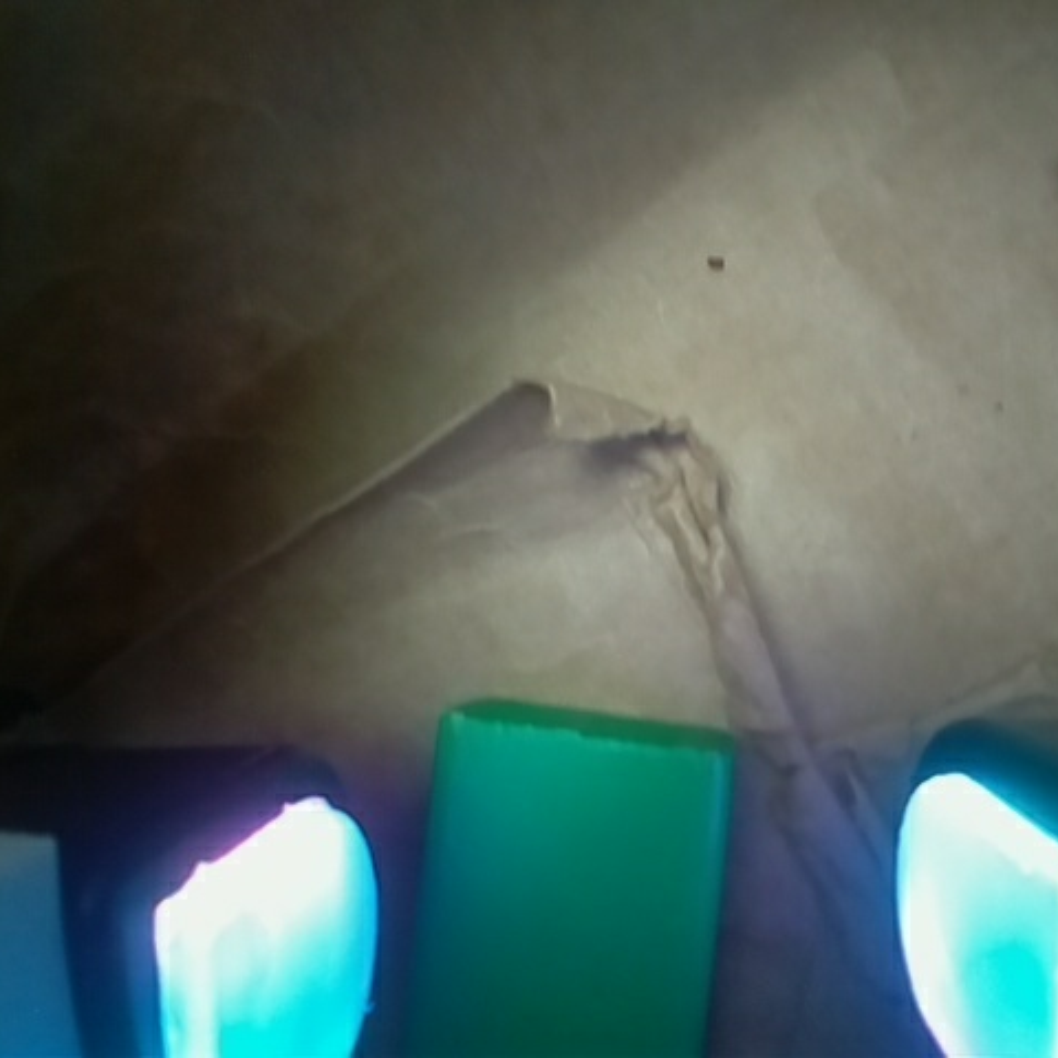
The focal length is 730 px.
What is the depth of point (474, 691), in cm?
8.7
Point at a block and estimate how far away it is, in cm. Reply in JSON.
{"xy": [576, 827], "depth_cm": 7.3}
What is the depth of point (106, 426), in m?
0.09
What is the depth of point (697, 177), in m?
0.09
